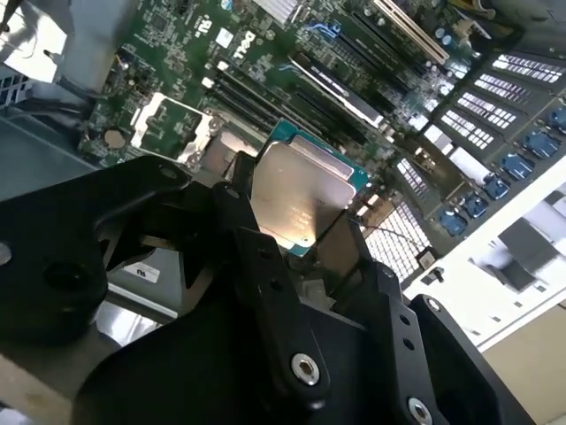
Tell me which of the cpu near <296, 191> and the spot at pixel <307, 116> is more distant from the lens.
The spot at pixel <307, 116>

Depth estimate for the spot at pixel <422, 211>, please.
30.1 cm

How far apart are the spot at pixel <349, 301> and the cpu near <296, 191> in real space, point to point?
5.0 cm

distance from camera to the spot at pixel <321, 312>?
8.7 cm

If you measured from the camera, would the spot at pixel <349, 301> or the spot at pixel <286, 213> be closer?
The spot at pixel <349, 301>

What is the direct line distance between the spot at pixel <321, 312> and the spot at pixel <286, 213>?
6.6 cm

